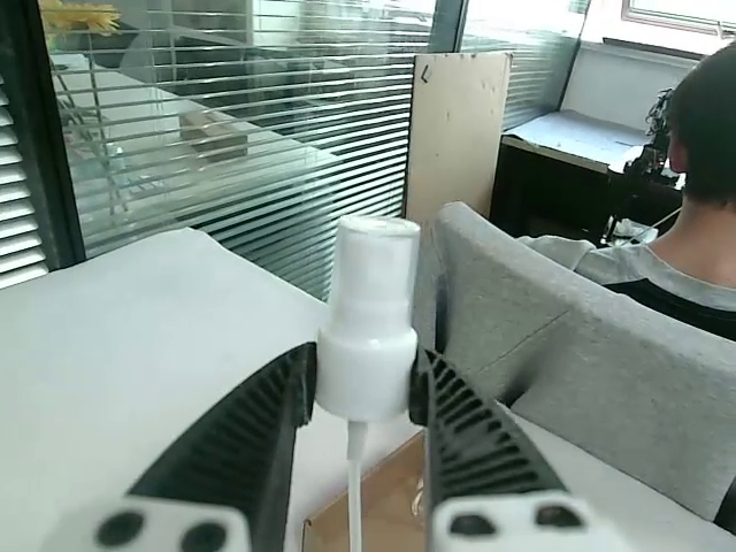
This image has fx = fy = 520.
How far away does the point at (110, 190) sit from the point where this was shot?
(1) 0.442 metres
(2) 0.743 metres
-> 2
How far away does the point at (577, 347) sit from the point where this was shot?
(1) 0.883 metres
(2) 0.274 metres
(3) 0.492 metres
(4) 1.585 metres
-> 3
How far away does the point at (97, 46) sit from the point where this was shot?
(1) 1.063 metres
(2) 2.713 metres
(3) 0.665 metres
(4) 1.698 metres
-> 3
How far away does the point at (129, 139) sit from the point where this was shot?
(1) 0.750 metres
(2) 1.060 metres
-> 1
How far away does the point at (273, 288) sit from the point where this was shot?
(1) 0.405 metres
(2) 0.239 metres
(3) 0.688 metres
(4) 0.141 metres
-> 3
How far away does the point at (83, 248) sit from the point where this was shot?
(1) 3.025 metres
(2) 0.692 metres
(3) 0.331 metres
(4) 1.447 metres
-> 2
